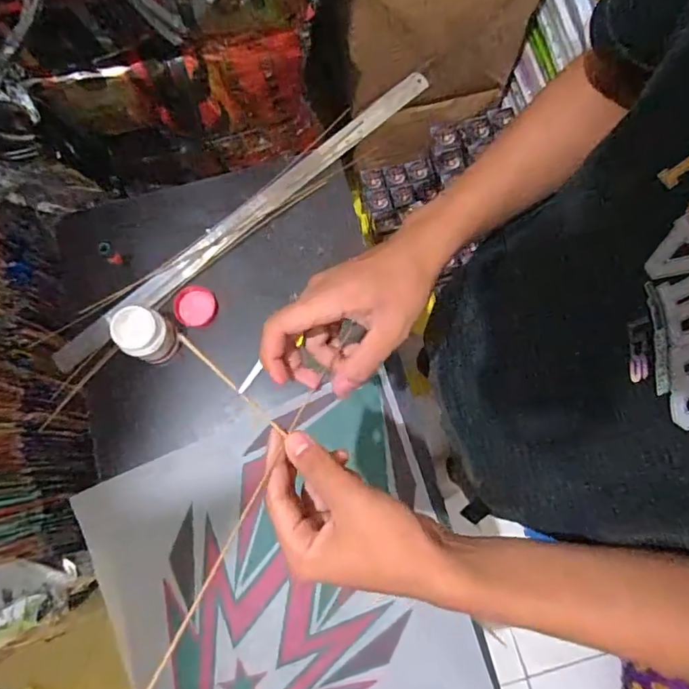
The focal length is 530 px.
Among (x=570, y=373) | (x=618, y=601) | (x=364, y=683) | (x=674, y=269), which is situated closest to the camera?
(x=674, y=269)

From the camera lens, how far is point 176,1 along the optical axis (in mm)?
626

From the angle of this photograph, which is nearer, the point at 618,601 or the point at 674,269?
the point at 674,269

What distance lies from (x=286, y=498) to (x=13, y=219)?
2.334 ft

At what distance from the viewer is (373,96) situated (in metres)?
1.086

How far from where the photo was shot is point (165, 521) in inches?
25.79

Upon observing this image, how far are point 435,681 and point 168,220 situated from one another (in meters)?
0.691

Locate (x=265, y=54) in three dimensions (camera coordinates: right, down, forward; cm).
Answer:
(-11.5, -42.3, 76.9)

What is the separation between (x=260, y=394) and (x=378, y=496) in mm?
356

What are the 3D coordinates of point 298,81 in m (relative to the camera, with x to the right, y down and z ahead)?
(-0.074, -0.426, 0.850)

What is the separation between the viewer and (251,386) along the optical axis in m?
0.675

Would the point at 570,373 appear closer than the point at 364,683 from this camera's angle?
Yes

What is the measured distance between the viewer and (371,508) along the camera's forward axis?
0.339 m

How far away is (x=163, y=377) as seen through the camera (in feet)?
2.241

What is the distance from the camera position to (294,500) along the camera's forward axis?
0.352 metres

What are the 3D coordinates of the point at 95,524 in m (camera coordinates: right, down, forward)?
(-0.300, 0.217, 0.643)

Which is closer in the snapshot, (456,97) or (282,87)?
(282,87)

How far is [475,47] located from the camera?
1.031 metres

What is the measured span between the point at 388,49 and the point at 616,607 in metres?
0.962

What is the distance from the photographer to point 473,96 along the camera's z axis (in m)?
1.185

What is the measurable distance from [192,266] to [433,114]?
0.784 meters

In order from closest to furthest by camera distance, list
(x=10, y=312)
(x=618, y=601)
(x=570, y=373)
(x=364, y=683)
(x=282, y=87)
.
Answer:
1. (x=618, y=601)
2. (x=570, y=373)
3. (x=364, y=683)
4. (x=10, y=312)
5. (x=282, y=87)

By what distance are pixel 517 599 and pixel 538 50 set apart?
1094 millimetres
